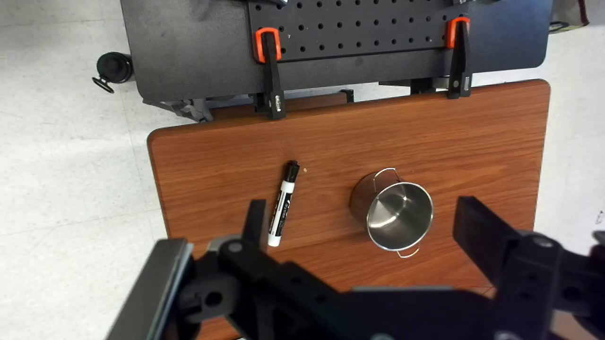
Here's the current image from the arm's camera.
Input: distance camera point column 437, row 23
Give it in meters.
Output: Somewhere near 0.47 m.
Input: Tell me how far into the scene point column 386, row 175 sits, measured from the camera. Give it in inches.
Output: I'd estimate 19 in.
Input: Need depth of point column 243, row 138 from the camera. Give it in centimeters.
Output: 44 cm.
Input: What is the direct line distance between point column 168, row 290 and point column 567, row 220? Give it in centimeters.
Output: ~214 cm
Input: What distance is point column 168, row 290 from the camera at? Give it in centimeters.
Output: Approximately 9 cm.
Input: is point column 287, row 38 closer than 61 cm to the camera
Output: Yes.
